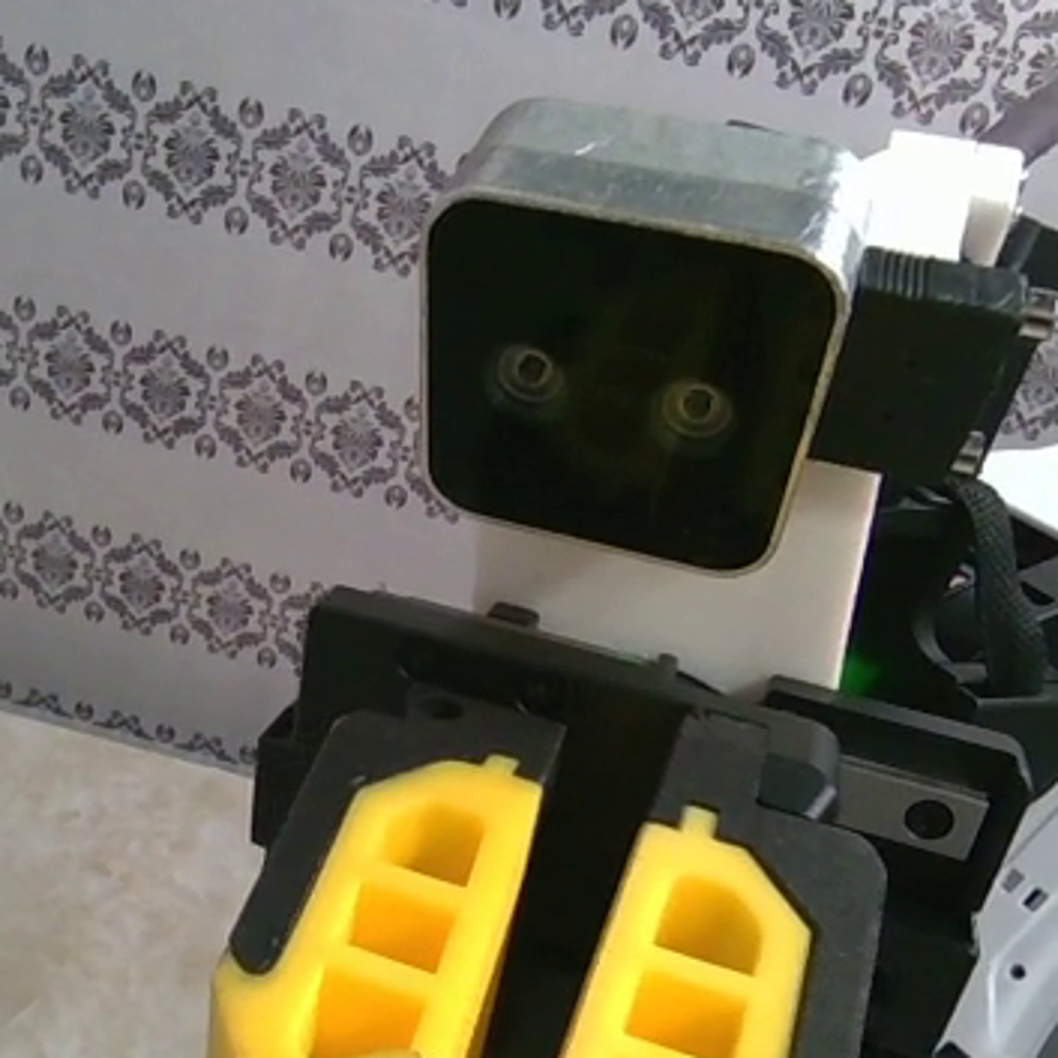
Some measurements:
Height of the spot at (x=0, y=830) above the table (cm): 0.0
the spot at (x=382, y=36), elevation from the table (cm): 41.6
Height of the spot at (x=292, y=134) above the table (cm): 36.1
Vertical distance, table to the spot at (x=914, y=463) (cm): 40.5
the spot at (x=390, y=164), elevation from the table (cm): 35.8
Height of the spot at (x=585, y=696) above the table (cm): 36.6
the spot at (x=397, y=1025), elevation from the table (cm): 35.1
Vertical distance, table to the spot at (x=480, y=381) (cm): 40.2
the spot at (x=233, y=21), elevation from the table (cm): 40.6
